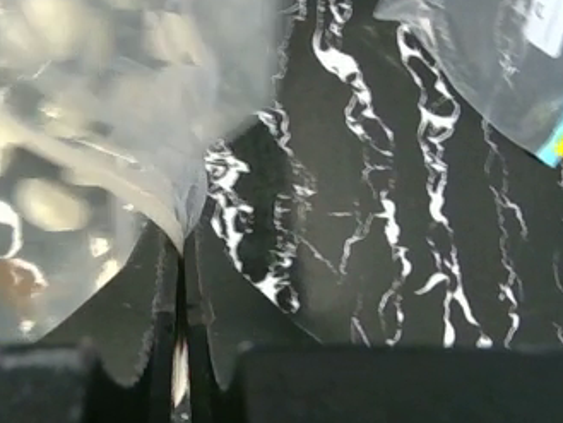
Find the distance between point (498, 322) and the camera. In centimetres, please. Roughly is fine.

49 cm

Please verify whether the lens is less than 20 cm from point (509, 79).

No

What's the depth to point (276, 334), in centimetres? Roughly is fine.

9 cm

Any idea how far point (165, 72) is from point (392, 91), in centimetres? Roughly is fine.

15 cm

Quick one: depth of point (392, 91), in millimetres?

429 mm

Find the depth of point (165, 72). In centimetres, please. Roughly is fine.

37 cm

